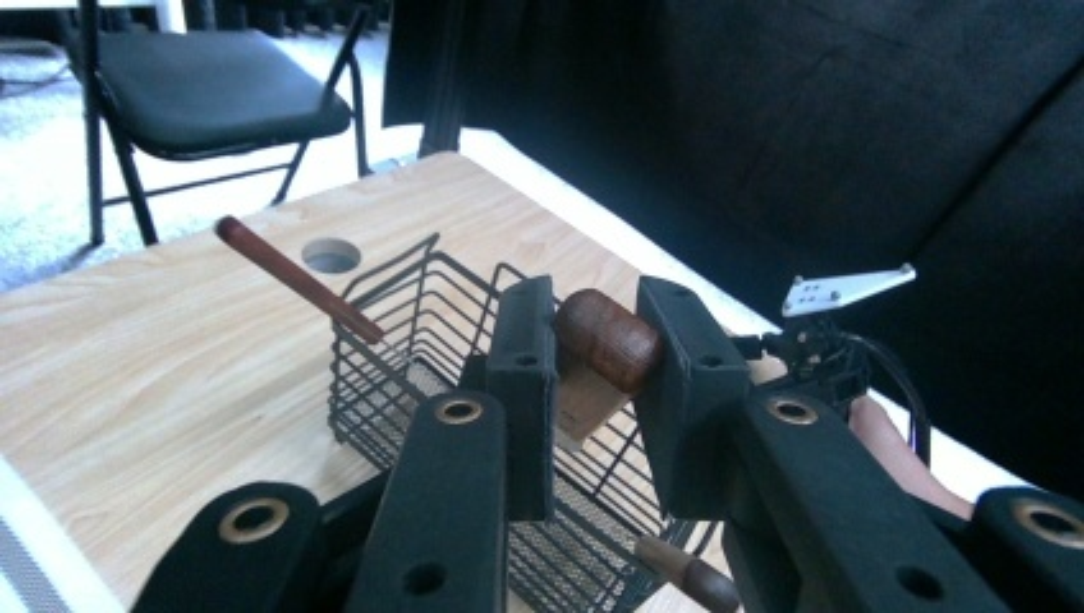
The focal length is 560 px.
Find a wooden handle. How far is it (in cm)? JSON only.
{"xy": [239, 236], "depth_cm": 21.8}
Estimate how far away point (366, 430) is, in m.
0.370
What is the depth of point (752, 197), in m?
1.265
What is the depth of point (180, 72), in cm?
92.1
